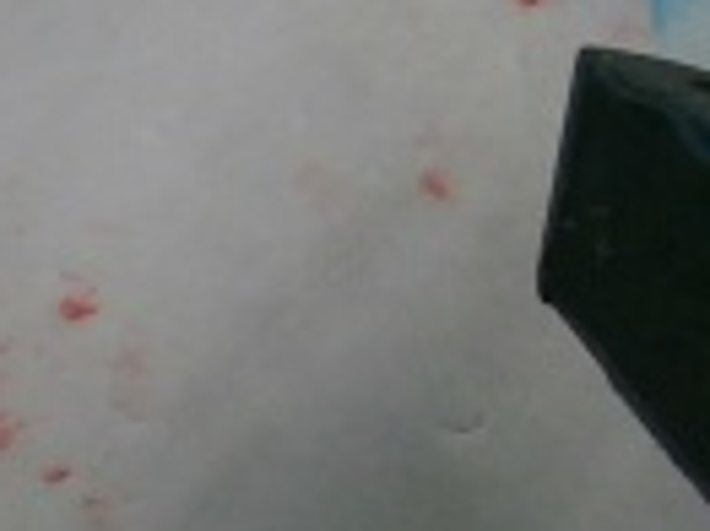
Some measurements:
Is it the case that the spot at (x=186, y=452) lies farther from the camera than the spot at (x=625, y=289)? Answer yes or no.
Answer:
Yes.
Is it the case that the spot at (x=560, y=273) lies farther from the camera than the spot at (x=138, y=381)? Answer yes or no.
Answer:
No.
What's the camera depth reading for the spot at (x=51, y=490) (cm)?
Answer:
Looks like 13 centimeters.
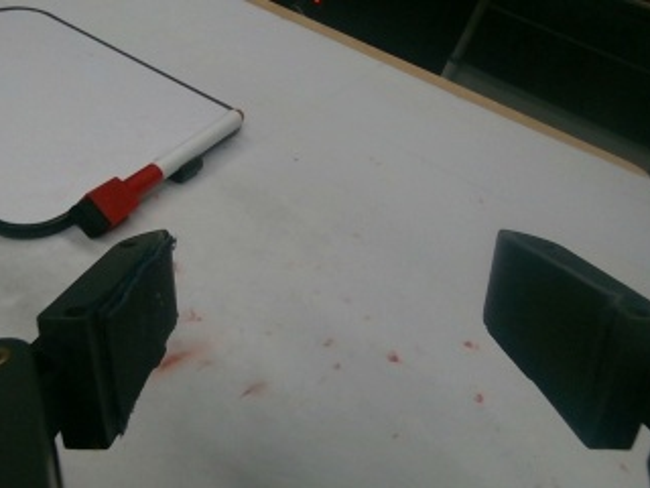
Is it the case that the spot at (x=636, y=232) lies farther from the camera than the spot at (x=525, y=72)? Answer yes or no.
Answer:
No.
Is it the case that the spot at (x=196, y=106) lies farther from the camera than the spot at (x=403, y=442)? Answer yes or no.
Answer:
Yes.
What's the camera depth reading for the spot at (x=78, y=432) (cm)?
Answer:
Looks like 7 centimeters.
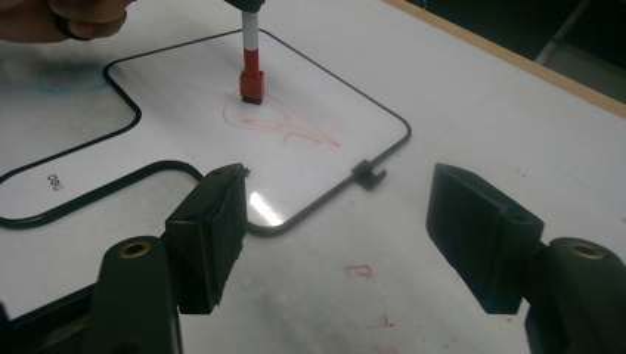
Is it the case that the spot at (x=182, y=252) lies farther from the camera than the spot at (x=70, y=157)? Answer yes or no.
Answer:
No.
Is it the case that the spot at (x=201, y=140) lies farther from the camera than the spot at (x=390, y=331)? Answer yes or no.
Answer:
Yes.
What's the camera depth reading for the spot at (x=46, y=112) (cm)?
Answer:
Looks like 21 centimeters.
